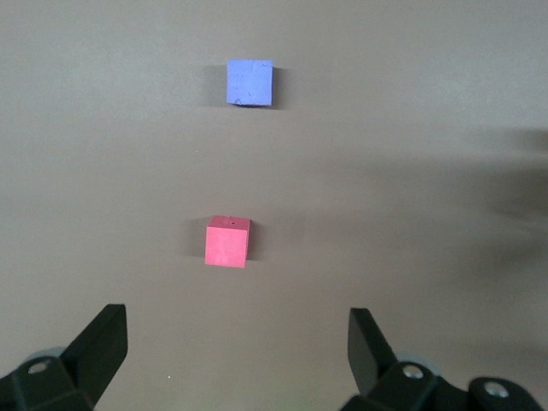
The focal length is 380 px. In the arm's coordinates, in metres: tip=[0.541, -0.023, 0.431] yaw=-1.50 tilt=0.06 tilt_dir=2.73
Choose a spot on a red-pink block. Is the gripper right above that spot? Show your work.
Red-pink block: at (227, 231)
Going straight down, the gripper lands at: (263, 186)
Error right in the image: about -0.053 m
Error up in the image: about -0.056 m
Image right, in the arm's axes = (cos(yaw), sin(yaw)) = (cos(-1.50), sin(-1.50)) = (0.071, -0.997)
Image up, in the arm's axes = (-sin(yaw), cos(yaw)) = (0.997, 0.071)
Move = error right * image right + error up * image up = -0.053 * (0.071, -0.997) + (-0.056) * (0.997, 0.071) = (-0.060, 0.049) m
Target = tip + move = (0.541, -0.023) + (-0.060, 0.049) = (0.481, 0.026) m
Distance to move = sqrt((-0.060)^2 + 0.049^2) = 0.077 m
Lined up (within 0.02 m)? 0.077 >= 0.02, so no
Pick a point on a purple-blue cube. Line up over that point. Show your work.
Purple-blue cube: at (249, 75)
Going straight down, the gripper lands at: (263, 186)
Error right in the image: about -0.014 m
Error up in the image: about 0.161 m
Image right, in the arm's axes = (cos(yaw), sin(yaw)) = (cos(-1.50), sin(-1.50)) = (0.071, -0.997)
Image up, in the arm's axes = (-sin(yaw), cos(yaw)) = (0.997, 0.071)
Move = error right * image right + error up * image up = -0.014 * (0.071, -0.997) + 0.161 * (0.997, 0.071) = (0.160, 0.025) m
Target = tip + move = (0.541, -0.023) + (0.160, 0.025) = (0.701, 0.002) m
Distance to move = sqrt(0.160^2 + 0.025^2) = 0.162 m
Lined up to begin with (within 0.02 m)? 0.162 >= 0.02, so no
